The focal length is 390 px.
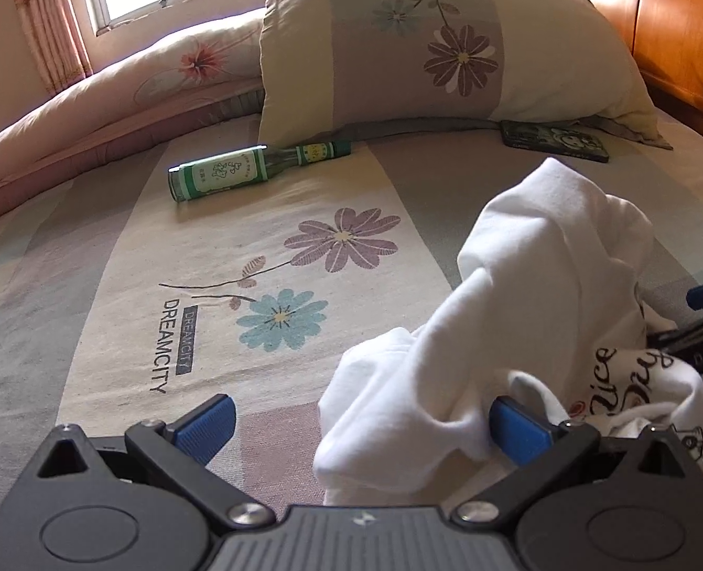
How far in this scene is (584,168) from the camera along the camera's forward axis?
17.02 inches

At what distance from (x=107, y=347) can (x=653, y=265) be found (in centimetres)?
51.4

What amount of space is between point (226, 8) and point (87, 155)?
176.2cm

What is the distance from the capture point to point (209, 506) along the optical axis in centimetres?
6.0

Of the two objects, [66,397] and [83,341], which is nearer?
[66,397]

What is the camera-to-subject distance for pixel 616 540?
4.2 centimetres

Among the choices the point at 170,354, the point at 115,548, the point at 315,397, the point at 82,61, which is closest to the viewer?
the point at 115,548

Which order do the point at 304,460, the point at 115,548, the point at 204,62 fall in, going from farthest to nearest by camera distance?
the point at 204,62 → the point at 304,460 → the point at 115,548

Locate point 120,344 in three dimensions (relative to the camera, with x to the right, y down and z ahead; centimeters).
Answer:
(-20.8, 5.0, 30.4)

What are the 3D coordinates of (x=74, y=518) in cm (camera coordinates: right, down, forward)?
(-5.0, 4.0, 4.7)

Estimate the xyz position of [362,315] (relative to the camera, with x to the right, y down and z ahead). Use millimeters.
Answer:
(8, 23, 298)

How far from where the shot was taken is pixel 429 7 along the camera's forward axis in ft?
1.456

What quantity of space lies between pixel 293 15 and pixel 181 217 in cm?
33.8

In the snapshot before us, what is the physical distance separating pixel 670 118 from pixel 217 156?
89.0cm

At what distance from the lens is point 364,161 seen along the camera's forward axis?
482 millimetres

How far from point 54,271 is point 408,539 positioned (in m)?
0.555

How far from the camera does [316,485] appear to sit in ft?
0.667

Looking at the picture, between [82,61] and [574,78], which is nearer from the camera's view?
[574,78]

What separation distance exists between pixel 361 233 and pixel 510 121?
1.092 feet

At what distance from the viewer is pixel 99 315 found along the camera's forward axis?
33.6 cm

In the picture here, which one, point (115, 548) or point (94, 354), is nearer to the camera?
point (115, 548)

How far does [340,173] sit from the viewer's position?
467 mm

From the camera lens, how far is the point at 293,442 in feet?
0.741
